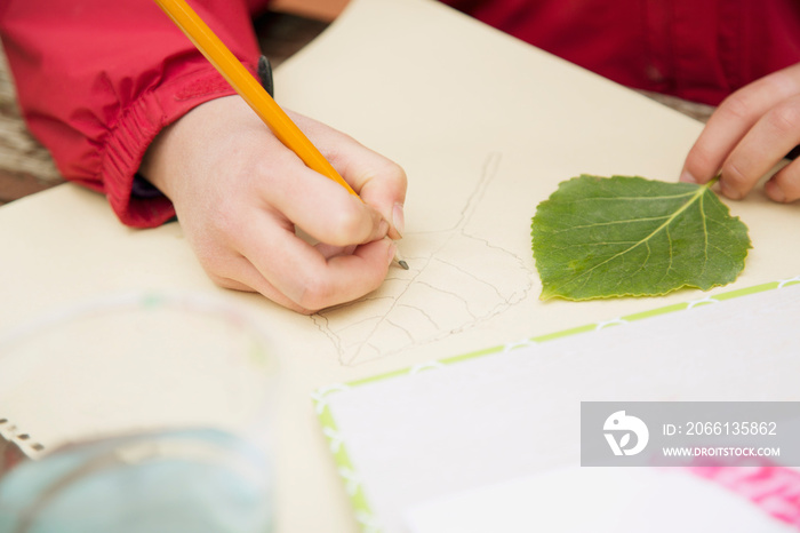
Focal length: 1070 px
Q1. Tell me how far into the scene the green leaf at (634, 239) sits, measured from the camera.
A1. Relative to the camera, the green leaf at (634, 239) sits at a depth of 0.349 meters.

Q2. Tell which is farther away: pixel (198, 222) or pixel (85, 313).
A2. Of pixel (198, 222) and pixel (85, 313), the camera is farther from pixel (198, 222).

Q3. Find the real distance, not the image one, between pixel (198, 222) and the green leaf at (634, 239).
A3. Between pixel (198, 222) and the green leaf at (634, 239), the distance is 0.141 meters.

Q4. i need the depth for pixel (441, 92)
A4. Looking through the camera, pixel (441, 92) is about 0.435 meters away.

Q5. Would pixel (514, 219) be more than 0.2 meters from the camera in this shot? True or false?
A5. True.

